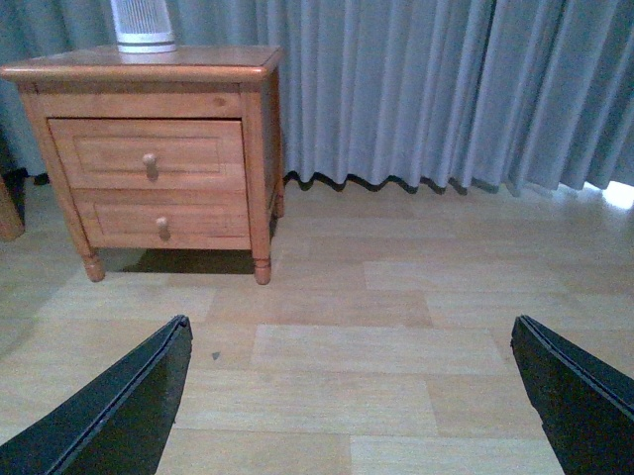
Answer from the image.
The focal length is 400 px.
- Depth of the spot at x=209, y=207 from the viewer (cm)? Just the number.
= 80.9
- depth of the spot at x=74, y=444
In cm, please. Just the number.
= 6.1
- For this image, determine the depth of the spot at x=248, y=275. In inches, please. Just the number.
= 39.6
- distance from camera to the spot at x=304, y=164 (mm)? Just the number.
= 1242
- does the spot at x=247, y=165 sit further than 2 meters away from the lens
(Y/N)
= N
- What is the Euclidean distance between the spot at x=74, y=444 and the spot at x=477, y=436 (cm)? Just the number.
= 70.4
